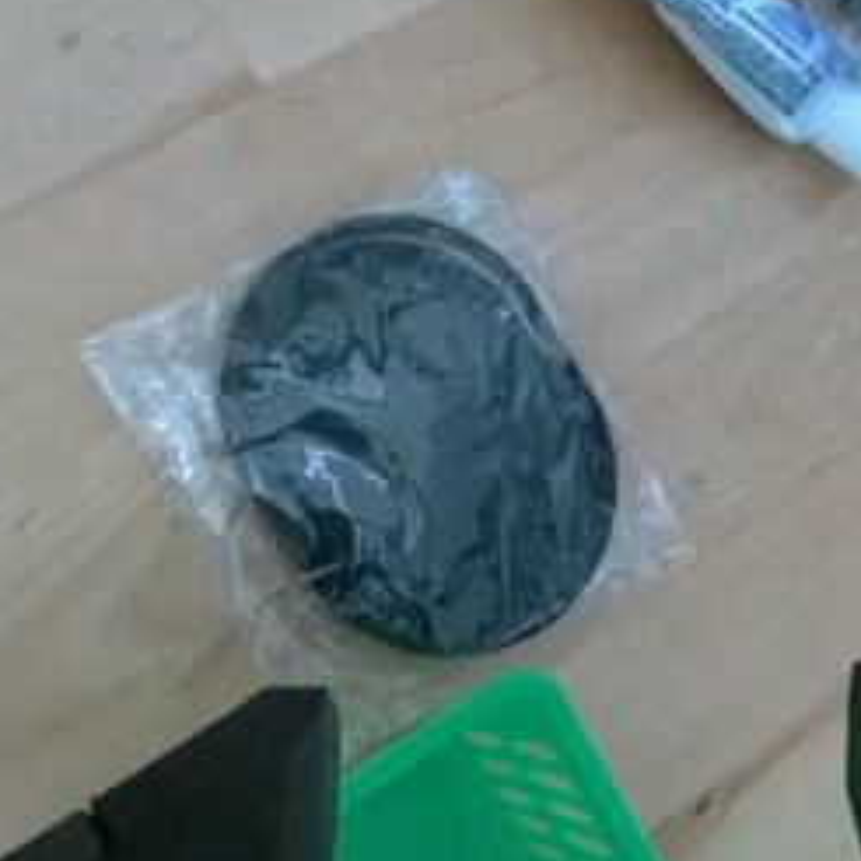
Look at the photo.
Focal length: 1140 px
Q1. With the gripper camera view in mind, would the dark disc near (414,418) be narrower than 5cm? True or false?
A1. False.

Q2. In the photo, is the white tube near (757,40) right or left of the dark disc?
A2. right

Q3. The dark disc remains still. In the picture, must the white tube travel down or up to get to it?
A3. down

